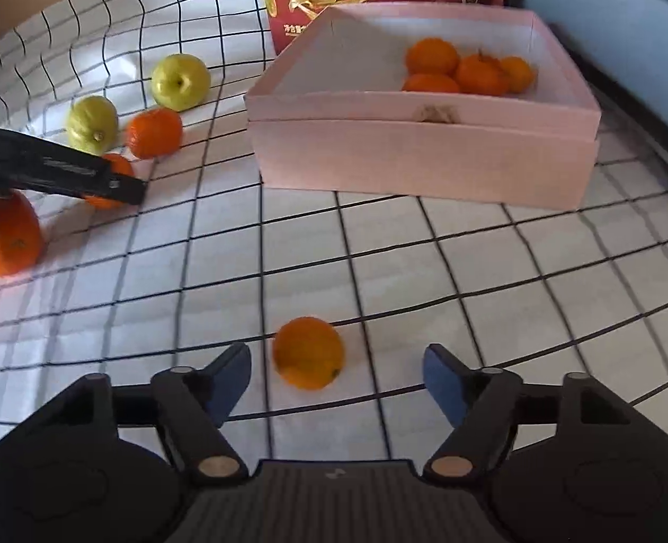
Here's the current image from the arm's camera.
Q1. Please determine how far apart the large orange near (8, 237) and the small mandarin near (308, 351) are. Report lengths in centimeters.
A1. 23.4 cm

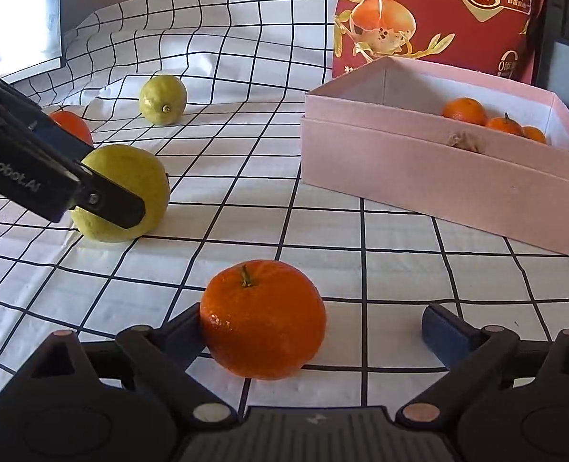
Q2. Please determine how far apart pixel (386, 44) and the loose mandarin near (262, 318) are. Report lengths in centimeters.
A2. 35.3 cm

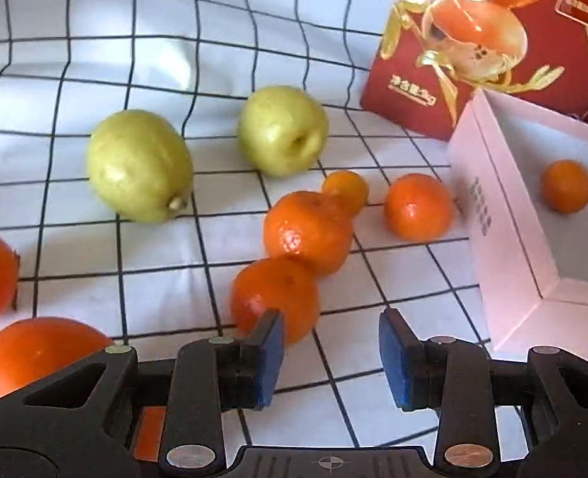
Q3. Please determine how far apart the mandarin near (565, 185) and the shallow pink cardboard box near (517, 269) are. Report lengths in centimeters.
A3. 14.8 cm

